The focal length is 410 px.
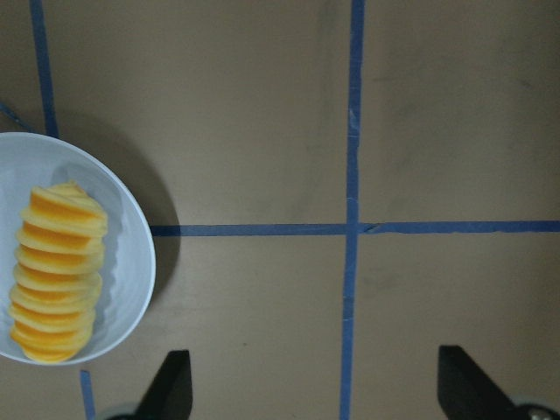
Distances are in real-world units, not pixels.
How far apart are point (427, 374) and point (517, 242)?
0.472ft

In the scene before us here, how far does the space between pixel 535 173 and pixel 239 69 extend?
25.0 centimetres

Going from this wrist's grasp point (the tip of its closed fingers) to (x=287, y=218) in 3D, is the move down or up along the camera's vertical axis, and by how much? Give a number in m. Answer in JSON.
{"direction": "up", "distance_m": 0.051}

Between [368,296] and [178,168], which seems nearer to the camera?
[178,168]

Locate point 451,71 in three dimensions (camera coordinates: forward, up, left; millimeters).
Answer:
(309, 106, -129)

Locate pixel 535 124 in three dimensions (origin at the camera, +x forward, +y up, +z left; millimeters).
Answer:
(317, 67, -198)

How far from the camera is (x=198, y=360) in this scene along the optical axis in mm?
379

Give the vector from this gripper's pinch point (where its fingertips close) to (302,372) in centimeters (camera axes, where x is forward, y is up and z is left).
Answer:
(21.8, -9.3, -0.7)

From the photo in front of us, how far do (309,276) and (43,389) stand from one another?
28.4 centimetres

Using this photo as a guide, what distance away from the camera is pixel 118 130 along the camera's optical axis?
0.329 metres

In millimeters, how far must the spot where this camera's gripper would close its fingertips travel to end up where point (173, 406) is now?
58

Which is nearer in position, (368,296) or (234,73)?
(234,73)

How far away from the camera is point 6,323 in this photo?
1.189ft

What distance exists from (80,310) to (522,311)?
37.6 cm

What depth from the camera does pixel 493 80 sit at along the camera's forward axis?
12.19 inches

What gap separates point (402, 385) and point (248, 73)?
308 millimetres

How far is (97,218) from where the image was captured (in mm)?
317

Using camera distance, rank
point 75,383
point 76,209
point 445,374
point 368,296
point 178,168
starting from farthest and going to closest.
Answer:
point 75,383, point 368,296, point 178,168, point 76,209, point 445,374

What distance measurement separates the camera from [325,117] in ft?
1.051

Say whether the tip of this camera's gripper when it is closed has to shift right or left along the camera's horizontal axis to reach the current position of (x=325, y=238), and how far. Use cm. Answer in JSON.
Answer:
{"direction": "right", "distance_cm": 2.6}

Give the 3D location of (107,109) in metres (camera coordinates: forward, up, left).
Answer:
(0.325, 0.080, 0.139)

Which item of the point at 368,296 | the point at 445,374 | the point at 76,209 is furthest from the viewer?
the point at 368,296

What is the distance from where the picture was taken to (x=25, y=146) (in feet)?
1.035

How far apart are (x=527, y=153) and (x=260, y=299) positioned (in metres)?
0.250

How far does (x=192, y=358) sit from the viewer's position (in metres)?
0.378

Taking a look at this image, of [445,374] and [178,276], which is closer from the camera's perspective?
[445,374]

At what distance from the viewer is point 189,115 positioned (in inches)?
12.73
